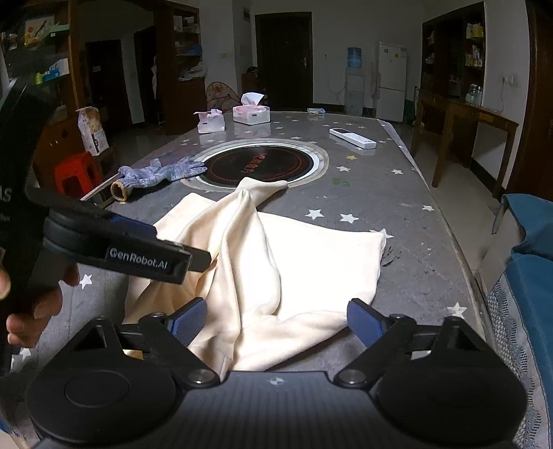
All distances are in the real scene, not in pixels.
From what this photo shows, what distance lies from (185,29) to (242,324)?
4408 mm

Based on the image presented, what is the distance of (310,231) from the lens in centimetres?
29.6

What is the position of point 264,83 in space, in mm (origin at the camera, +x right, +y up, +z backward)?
(-231, 2931, -4198)

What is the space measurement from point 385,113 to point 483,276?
3.757 meters

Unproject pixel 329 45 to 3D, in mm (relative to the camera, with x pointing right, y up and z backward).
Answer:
(955, 3478, -3581)

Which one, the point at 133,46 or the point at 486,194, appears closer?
the point at 486,194

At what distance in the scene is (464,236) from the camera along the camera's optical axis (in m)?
1.375

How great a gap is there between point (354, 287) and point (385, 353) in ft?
0.553

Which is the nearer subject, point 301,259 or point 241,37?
point 301,259

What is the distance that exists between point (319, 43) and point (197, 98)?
241.6 centimetres

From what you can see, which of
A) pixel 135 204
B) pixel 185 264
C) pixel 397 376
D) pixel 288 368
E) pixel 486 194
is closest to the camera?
pixel 397 376

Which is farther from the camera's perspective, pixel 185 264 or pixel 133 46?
pixel 133 46

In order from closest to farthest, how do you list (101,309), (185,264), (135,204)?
1. (185,264)
2. (101,309)
3. (135,204)

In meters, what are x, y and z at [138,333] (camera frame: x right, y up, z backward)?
(-0.049, -0.034, -0.077)

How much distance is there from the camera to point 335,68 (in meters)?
3.826

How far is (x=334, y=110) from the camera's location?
14.163 ft

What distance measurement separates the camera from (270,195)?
39.5 cm

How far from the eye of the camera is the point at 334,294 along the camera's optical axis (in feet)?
0.739

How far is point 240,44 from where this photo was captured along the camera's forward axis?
133.66 inches

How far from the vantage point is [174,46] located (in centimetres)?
269.8

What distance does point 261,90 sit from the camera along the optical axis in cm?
413.2

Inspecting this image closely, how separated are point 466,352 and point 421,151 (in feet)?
10.983

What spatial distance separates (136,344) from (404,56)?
4.783 meters
